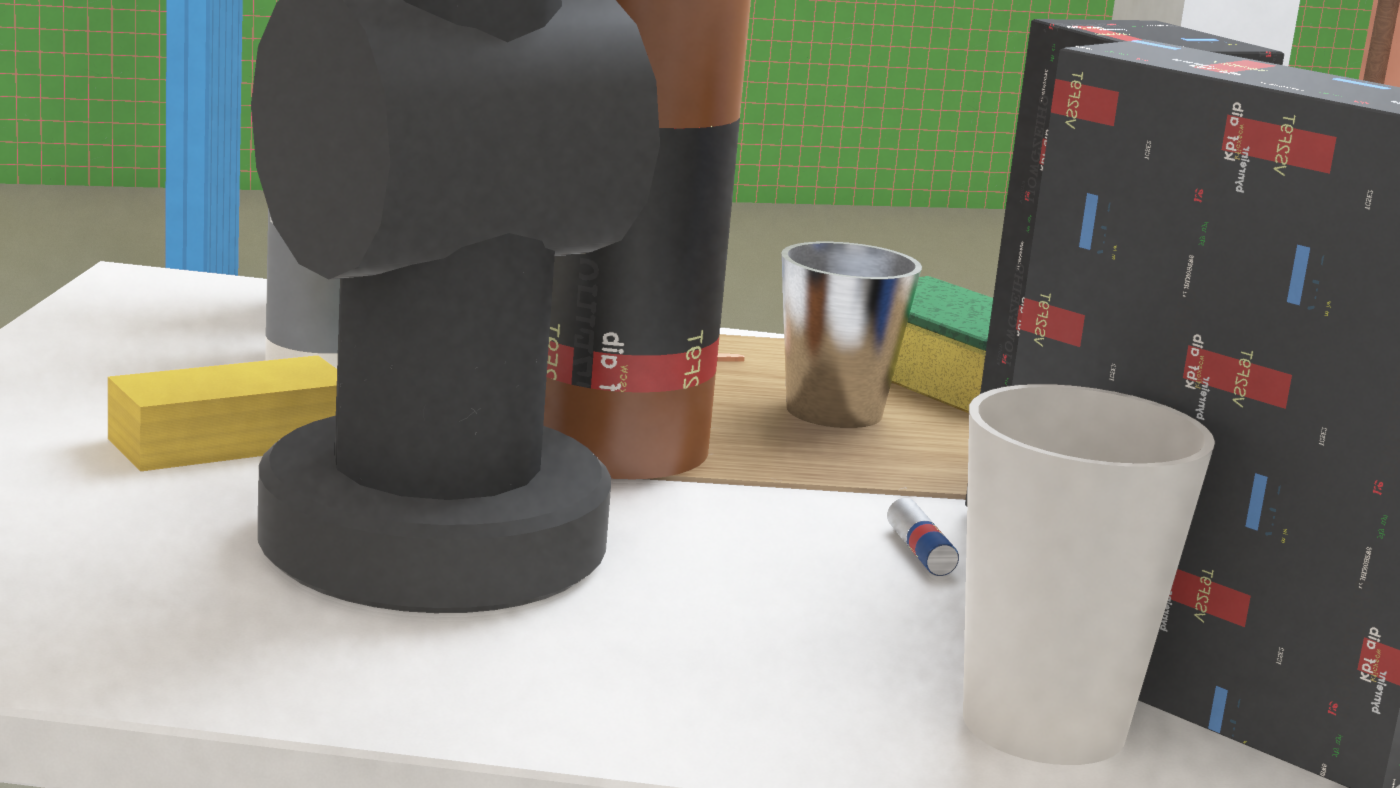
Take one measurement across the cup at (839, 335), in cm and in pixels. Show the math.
Physical size ≈ 5.6 cm
Edge pixels: (784, 335), (903, 335)
Size in pixels = 903 − 784 = 119 px
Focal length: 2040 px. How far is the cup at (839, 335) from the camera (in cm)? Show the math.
Depth = focal length × physical size ÷ size in pixels = 2040 × 5.6 ÷ 119 = 96.0 cm
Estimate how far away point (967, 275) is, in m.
4.241
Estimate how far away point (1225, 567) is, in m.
0.693
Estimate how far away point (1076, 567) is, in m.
0.646
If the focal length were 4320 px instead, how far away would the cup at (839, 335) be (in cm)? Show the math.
Depth = focal length × physical size ÷ size in pixels = 4320 × 5.6 ÷ 119 = 203.3 cm
